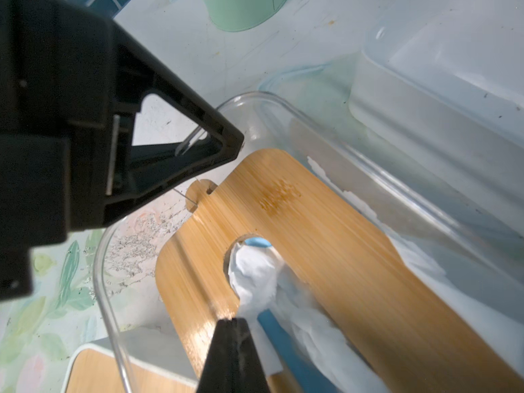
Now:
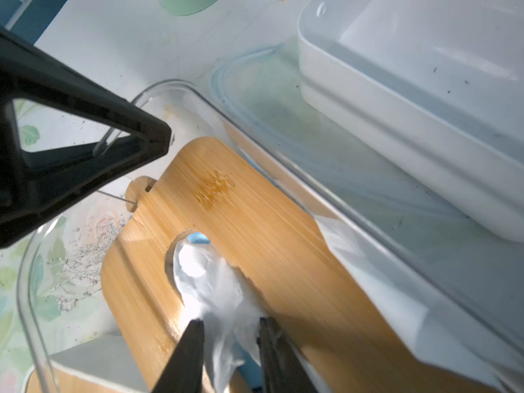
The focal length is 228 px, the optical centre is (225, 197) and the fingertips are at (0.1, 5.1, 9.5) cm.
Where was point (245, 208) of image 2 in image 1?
[311, 217]
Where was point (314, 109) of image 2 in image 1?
[362, 125]
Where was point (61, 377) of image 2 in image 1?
[105, 361]
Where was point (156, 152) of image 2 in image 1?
[227, 157]
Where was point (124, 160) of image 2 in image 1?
[203, 161]
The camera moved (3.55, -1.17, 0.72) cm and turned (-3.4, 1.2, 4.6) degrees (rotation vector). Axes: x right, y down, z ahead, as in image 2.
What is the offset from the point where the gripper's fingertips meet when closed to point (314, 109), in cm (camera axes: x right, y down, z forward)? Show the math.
In image 1: (362, 125)
Lens distortion: small
Without the rotation = (362, 125) rotated by (3.4, -1.2, -4.6) degrees = (352, 100)
Disparity in x = 352 - 314 = 38 px
Pixels from centre = 352 - 225 = 127 px
Depth = (focal length * move right - pixels from centre * move ahead) / disparity = (228 * 3.55 - 127 * 0.72) / 38 = (809.4 - 91.44) / 38 = 717.96 / 38 = 18.9 cm
Right of the camera ~ 7.4 cm
Down from the camera ~ -6.8 cm
Offset = (right, down, depth) - fingertips = (7.4, -6.8, 18.9) - (0.1, 5.1, 9.5) = (7.3, -11.9, 9.4) cm
Is that point where the fingertips would close? no
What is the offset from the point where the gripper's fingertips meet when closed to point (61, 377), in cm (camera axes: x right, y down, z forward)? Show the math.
In image 1: (105, 361)
Lens distortion: small
Without the rotation = (105, 361) rotated by (3.4, -1.2, -4.6) degrees = (117, 352)
Disparity in x = 117 - 61 = 56 px
Pixels from centre = 117 - 225 = -108 px
Depth = (focal length * move right - pixels from centre * move ahead) / disparity = (228 * 3.55 - (-108) * 0.72) / 56 = (809.4 - (-77.76)) / 56 = 887.16 / 56 = 15.8 cm
Right of the camera ~ -11.5 cm
Down from the camera ~ 11.7 cm
Offset = (right, down, depth) - fingertips = (-11.5, 11.7, 15.8) - (0.1, 5.1, 9.5) = (-11.6, 6.6, 6.3) cm
Is that point where the fingertips would close? no
